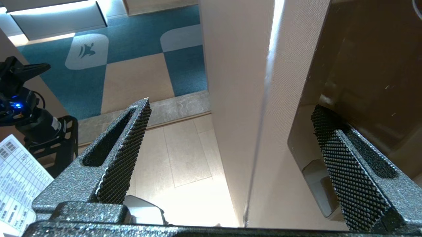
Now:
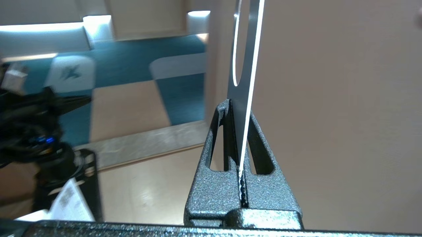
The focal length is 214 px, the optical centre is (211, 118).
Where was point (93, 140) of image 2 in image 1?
[103, 112]
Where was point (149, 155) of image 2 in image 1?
[151, 125]
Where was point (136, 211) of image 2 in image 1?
[137, 175]
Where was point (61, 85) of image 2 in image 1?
[78, 63]
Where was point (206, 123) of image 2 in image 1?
[208, 93]
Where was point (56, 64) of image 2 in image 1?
[75, 42]
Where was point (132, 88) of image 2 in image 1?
[142, 62]
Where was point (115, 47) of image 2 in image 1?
[129, 22]
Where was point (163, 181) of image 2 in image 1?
[162, 148]
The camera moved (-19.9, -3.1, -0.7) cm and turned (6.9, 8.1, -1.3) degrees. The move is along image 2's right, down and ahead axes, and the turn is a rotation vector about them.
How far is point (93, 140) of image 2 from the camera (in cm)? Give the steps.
Match in image 1: (103, 112)
Lens distortion: small
Without the rotation = (103, 112) rotated by (-6.9, -8.1, 1.3) degrees = (61, 135)
Shift in x = 61 - 93 = -32 px
Pixels from centre = 61 - 211 = -150 px
Depth = (focal length * move right - pixels from centre * move ahead) / shift = (214 * (-19.9) - (-150) * (-0.7)) / (-32) = (-4258.6 - 105) / (-32) = -4363.6 / (-32) = 136.4 cm
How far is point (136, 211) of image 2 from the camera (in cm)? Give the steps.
Match in image 1: (137, 175)
Lens distortion: small
Without the rotation = (137, 175) rotated by (-6.9, -8.1, 1.3) degrees = (95, 206)
Shift in x = 95 - 136 = -41 px
Pixels from centre = 95 - 211 = -116 px
Depth = (focal length * move right - pixels from centre * move ahead) / shift = (214 * (-19.9) - (-116) * (-0.7)) / (-41) = (-4258.6 - 81.2) / (-41) = -4339.8 / (-41) = 105.8 cm
